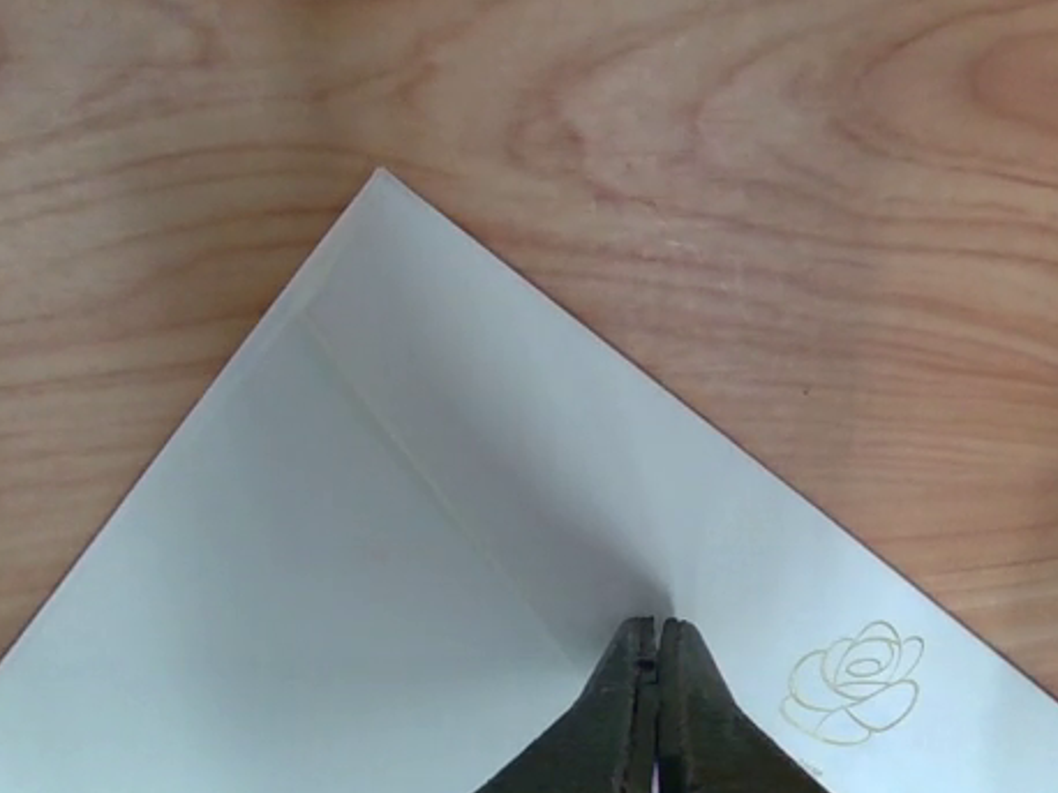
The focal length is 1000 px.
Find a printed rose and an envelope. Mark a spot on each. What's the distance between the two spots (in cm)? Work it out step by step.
Printed rose: at (853, 692), depth ≈ 17.3 cm
Envelope: at (433, 495), depth ≈ 13.0 cm
Gap across the image ≈ 7.1 cm
Depth gap = 17.3 - 13.0 = 4.3 cm
Distance = √(gap across the image² + depth gap²) = √(7.1² + 4.3²) = 8.3 cm
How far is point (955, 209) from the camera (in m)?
0.131
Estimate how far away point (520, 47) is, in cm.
10.6
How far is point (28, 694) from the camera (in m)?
0.129
